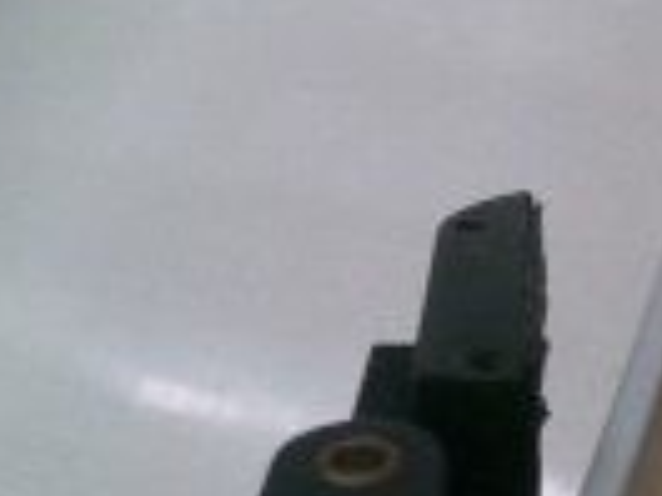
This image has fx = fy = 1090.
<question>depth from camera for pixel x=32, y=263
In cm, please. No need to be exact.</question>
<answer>22 cm</answer>
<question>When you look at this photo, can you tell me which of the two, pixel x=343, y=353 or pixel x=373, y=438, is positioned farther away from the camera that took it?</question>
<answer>Pixel x=343, y=353</answer>
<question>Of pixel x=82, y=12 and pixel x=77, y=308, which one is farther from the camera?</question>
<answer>Pixel x=82, y=12</answer>
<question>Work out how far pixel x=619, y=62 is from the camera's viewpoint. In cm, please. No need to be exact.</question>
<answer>21 cm</answer>
